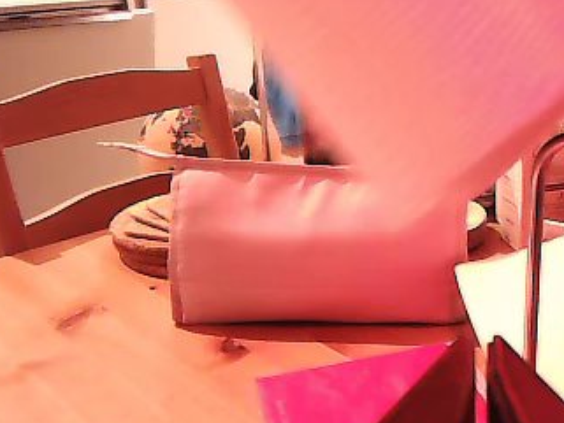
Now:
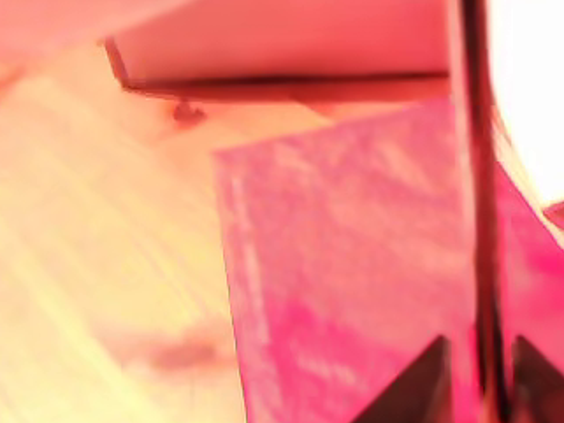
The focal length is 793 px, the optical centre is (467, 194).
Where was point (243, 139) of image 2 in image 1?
[280, 370]
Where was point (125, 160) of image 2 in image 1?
[186, 384]
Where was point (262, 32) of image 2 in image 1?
[298, 287]
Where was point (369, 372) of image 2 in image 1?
out of view
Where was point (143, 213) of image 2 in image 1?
out of view
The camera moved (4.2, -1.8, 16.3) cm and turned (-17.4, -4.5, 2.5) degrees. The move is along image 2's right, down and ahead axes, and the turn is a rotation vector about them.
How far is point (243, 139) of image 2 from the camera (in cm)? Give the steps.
In image 1: (280, 370)
Lens distortion: small
With the camera's turn undone = (280, 370) rotated by (17.4, 4.5, -2.5) degrees = (351, 132)
Parallax in x = 351 − 243 = 108 px
Pixels from centre = 351 − 467 = -116 px
Depth = (focal length × move right − pixels from centre × move ahead) ÷ parallax = (793 × 4.2 − (-116) × 16.3) ÷ 108 = (3330.6 − (-1890.8)) ÷ 108 = 5221.4 ÷ 108 = 48.3 cm
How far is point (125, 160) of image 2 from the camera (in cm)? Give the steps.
In image 1: (186, 384)
Lens distortion: small
With the camera's turn undone = (186, 384) rotated by (17.4, 4.5, -2.5) degrees = (264, 148)
Parallax in x = 264 − 125 = 139 px
Pixels from centre = 264 − 467 = -203 px
Depth = (focal length × move right − pixels from centre × move ahead) ÷ parallax = (793 × 4.2 − (-203) × 16.3) ÷ 139 = (3330.6 − (-3308.9)) ÷ 139 = 6639.5 ÷ 139 = 47.8 cm
